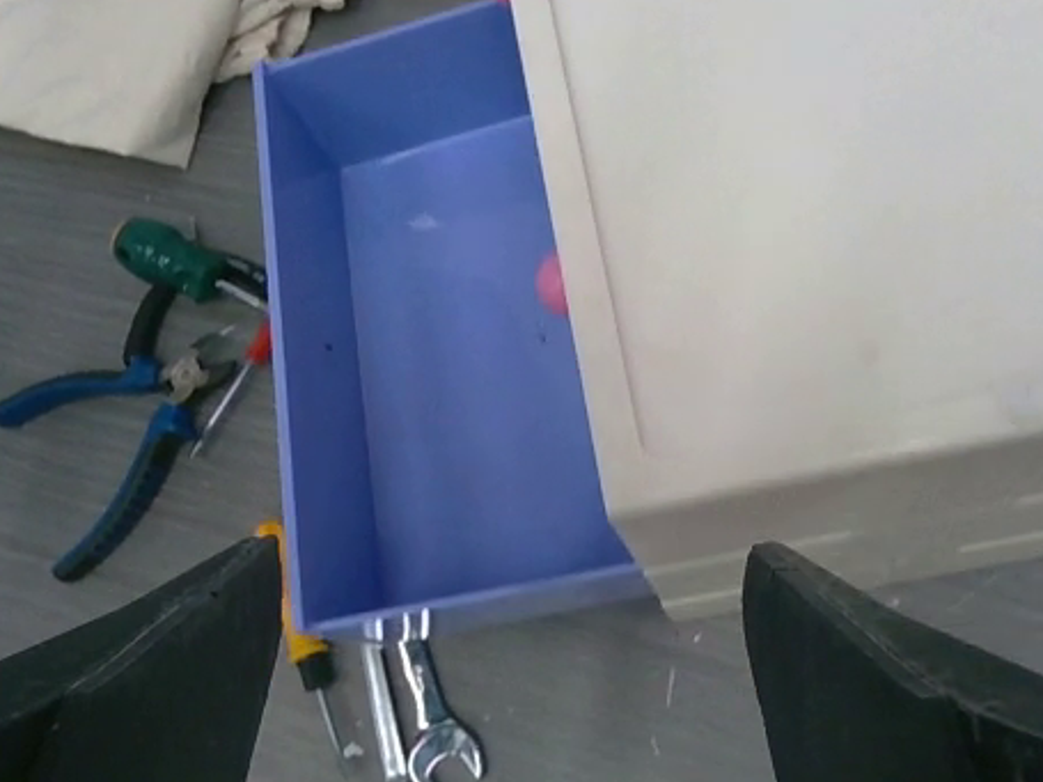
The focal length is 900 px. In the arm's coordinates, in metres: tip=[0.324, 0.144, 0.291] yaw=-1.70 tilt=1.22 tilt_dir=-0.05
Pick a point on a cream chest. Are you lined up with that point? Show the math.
Cream chest: at (879, 191)
Spot straight below the gripper: (647, 693)
Error right in the picture ≈ 0.074 m
Error up in the picture ≈ 0.084 m
Picture right, in the arm's axes = (cos(yaw), sin(yaw)) = (cos(-1.70), sin(-1.70)) = (-0.129, -0.992)
Picture up, in the arm's axes = (-sin(yaw), cos(yaw)) = (0.992, -0.129)
Move = error right × picture right + error up × picture up = 0.074 × (-0.129, -0.992) + 0.084 × (0.992, -0.129) = (0.074, -0.084) m
Target = tip + move = (0.324, 0.144) + (0.074, -0.084) = (0.398, 0.060) m
Length of the move = √(0.074² + (-0.084)²) = 0.112 m
Lined up (within 0.02 m)? 0.112 ≥ 0.02, so no
